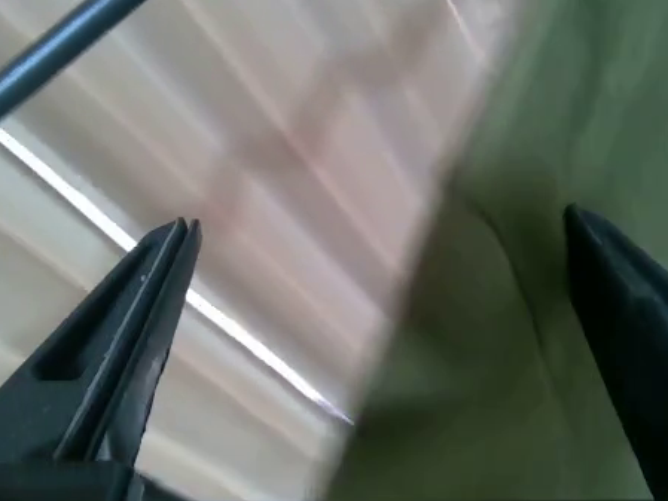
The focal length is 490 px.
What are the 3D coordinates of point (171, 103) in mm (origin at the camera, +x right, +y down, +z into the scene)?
(-182, -166, 546)

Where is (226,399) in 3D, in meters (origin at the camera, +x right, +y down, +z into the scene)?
(-0.170, 0.237, 0.774)

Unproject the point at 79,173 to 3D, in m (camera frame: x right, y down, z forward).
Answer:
(-0.285, -0.087, 0.545)

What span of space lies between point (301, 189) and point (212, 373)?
0.316 m

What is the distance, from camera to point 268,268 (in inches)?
27.37

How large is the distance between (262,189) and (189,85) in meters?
0.156

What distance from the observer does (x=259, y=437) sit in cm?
84.9

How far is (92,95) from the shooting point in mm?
519

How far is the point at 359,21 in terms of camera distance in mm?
594

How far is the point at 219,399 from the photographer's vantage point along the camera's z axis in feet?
2.529

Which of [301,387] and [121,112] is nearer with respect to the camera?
[121,112]

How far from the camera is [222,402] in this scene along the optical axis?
775 mm

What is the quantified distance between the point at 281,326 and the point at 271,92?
1.148ft

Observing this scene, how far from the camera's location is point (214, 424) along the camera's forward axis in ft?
2.611

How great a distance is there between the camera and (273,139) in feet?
2.017

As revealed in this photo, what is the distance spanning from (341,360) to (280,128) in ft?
1.404

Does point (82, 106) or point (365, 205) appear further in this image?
point (365, 205)

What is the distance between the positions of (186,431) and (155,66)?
1.831ft

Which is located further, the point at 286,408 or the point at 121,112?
the point at 286,408

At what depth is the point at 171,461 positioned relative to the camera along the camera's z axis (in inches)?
30.98

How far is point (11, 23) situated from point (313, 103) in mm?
323
